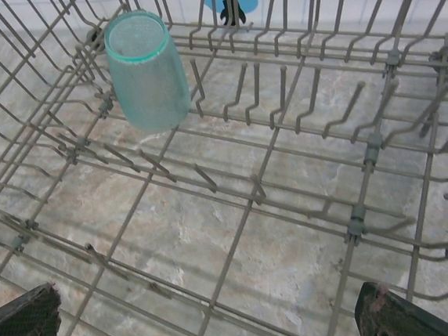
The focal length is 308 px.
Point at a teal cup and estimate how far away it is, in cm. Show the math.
Location: (147, 70)
Edges: (112, 82), (180, 61)
Size in pixels = sqrt((180 - 112)^2 + (82 - 61)^2) = 71 px
Real size: about 6.4 cm
Distance = focal length * real size / size in pixels = 308 * 6.4 / 71 = 27.8 cm
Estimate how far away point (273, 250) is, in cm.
28.9
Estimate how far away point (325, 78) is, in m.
0.373
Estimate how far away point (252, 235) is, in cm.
30.1
